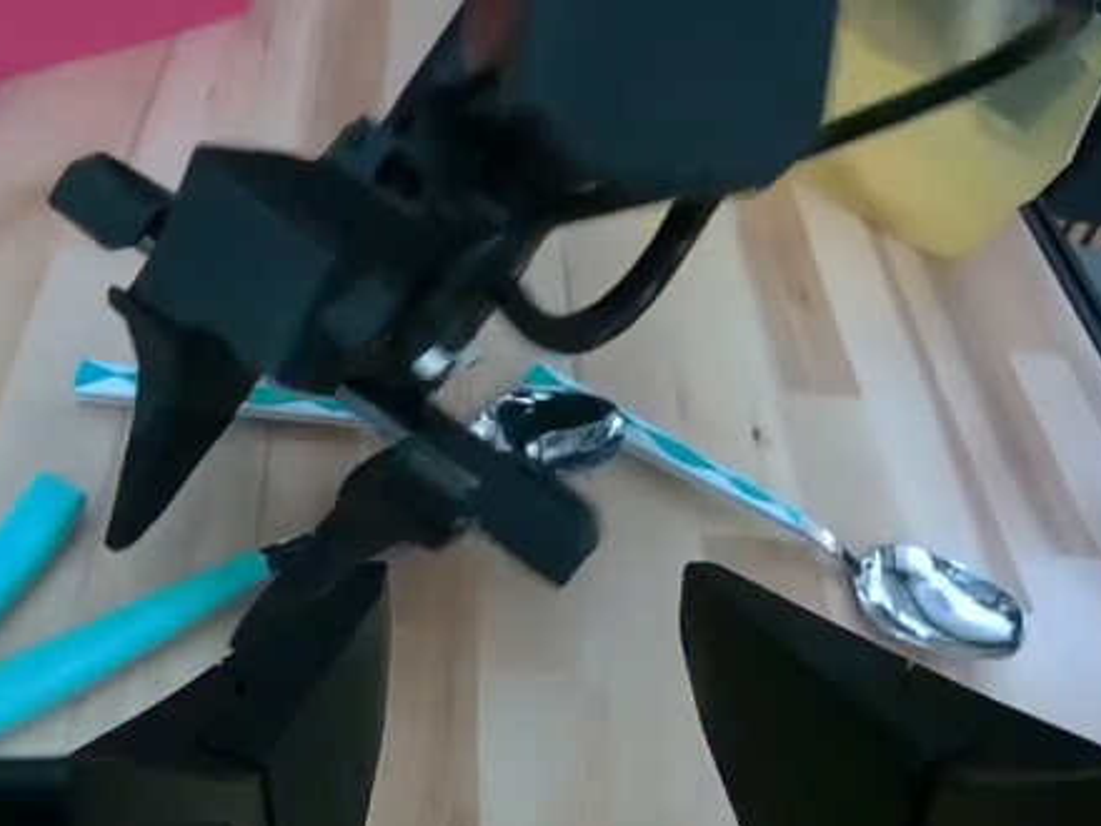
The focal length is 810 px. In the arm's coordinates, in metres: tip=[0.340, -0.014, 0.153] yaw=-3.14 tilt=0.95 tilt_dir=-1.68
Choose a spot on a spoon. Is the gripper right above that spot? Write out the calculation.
Spoon: pixel (924, 599)
Going straight down, the gripper lands at: (416, 820)
Gap right in the picture ≈ 0.179 m
Gap up in the picture ≈ 0.076 m
Picture right, in the arm's axes = (cos(yaw), sin(yaw)) = (cos(-3.14), sin(-3.14)) = (-1.000, -0.002)
Picture up, in the arm's axes = (-sin(yaw), cos(yaw)) = (0.002, -1.000)
Move = gap right × picture right + gap up × picture up = 0.179 × (-1.000, -0.002) + 0.076 × (0.002, -1.000) = (-0.179, -0.076) m
Goal = tip + move = (0.340, -0.014) + (-0.179, -0.076) = (0.161, -0.090) m
Length of the move = √((-0.179)² + (-0.076)²) = 0.194 m
Lined up (within 0.02 m)? 0.194 ≥ 0.02, so no
